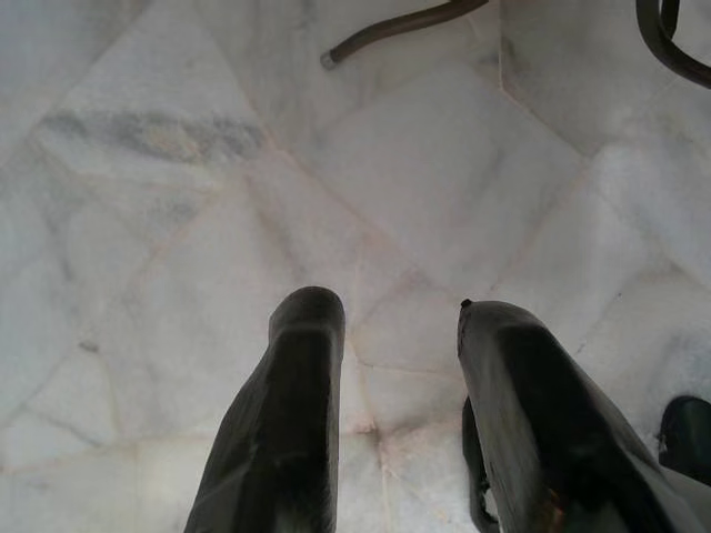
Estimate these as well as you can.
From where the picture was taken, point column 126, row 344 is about 0.71 m away.
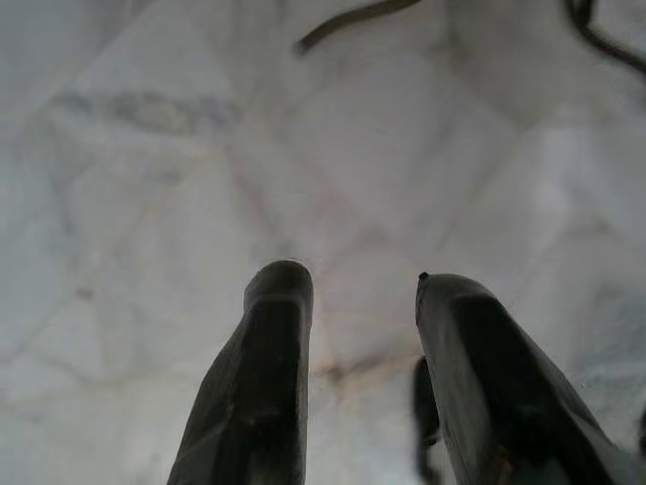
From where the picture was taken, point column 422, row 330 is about 0.10 m away.
